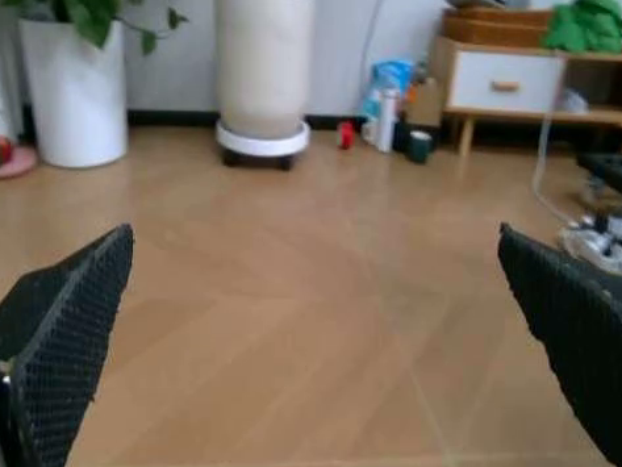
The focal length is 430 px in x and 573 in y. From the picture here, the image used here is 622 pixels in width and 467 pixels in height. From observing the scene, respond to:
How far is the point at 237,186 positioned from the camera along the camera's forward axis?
5.322 ft

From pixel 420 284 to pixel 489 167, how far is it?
995mm

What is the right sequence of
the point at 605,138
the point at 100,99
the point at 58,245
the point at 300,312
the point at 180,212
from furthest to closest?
the point at 605,138
the point at 100,99
the point at 180,212
the point at 58,245
the point at 300,312

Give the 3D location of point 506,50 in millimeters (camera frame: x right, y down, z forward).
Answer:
(843, -594, 1929)

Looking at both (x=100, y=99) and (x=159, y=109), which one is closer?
(x=100, y=99)

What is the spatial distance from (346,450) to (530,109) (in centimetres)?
169.9

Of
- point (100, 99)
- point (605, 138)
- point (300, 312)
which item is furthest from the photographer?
point (605, 138)

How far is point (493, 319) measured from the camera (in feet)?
3.705

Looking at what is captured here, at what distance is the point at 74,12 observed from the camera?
1.385m

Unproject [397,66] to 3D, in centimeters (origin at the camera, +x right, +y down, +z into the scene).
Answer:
(41.6, -60.7, 211.9)

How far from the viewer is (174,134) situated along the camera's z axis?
2.034 metres

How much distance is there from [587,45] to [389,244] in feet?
4.278

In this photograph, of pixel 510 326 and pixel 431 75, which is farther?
pixel 431 75

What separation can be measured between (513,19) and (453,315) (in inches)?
50.00

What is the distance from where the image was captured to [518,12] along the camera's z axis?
1.918 m

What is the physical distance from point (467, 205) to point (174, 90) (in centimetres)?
143.0

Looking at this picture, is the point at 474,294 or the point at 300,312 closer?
the point at 300,312

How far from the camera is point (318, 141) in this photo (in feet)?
6.958

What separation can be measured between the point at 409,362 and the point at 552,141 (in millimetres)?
1884

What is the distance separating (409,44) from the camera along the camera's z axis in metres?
2.190

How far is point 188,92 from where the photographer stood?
212.1cm

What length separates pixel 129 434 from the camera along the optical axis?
73.7 centimetres

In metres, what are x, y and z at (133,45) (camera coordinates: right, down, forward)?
(-0.870, -0.692, 2.015)
